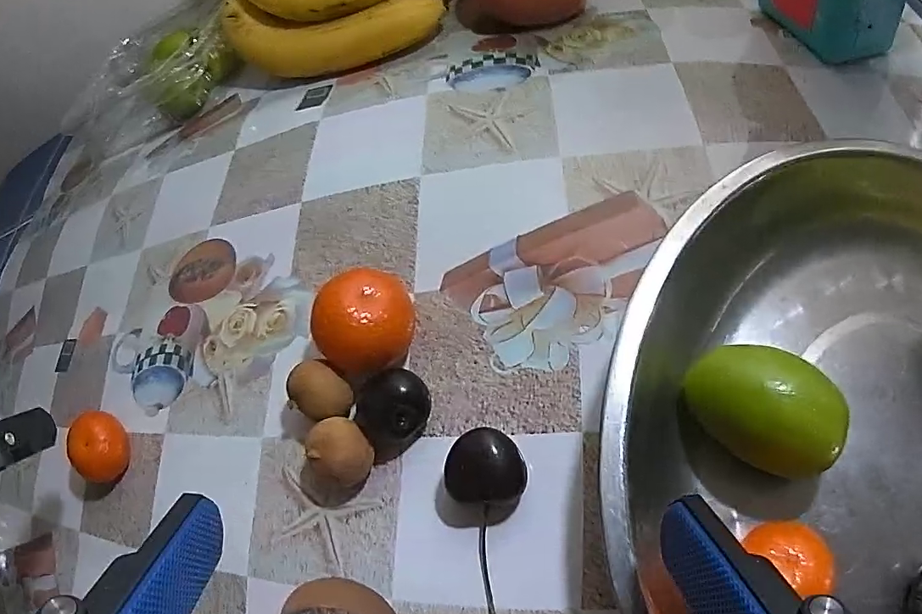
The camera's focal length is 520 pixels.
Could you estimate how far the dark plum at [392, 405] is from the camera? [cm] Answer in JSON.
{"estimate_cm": 18.1}
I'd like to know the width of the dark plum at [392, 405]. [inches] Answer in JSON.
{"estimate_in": 1.1}
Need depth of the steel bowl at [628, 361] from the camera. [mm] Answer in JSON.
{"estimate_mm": 147}
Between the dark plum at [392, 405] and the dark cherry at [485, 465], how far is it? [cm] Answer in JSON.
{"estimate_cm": 4.0}
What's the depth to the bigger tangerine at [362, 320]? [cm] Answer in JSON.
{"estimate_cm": 18.5}
